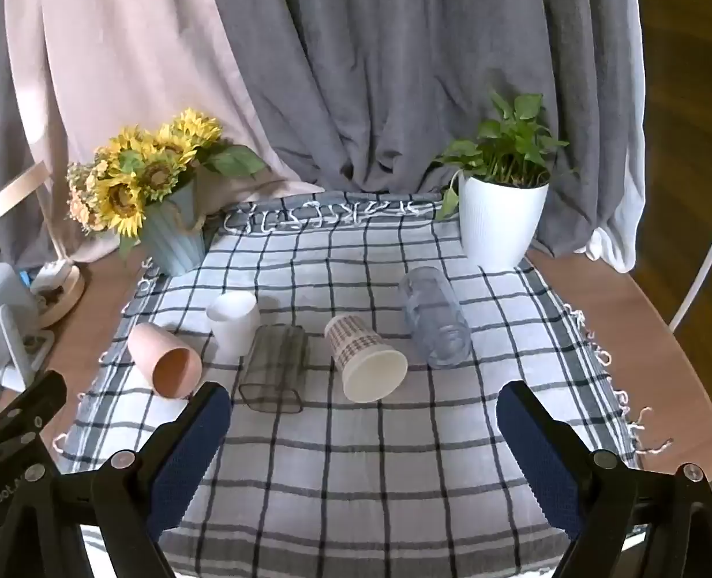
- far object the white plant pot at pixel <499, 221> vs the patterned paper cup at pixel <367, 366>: The white plant pot
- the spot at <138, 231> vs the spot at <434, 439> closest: The spot at <434, 439>
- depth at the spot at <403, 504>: 28.9 cm
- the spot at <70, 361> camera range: 44.7 cm
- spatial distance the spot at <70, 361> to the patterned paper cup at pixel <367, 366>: 50.3 cm
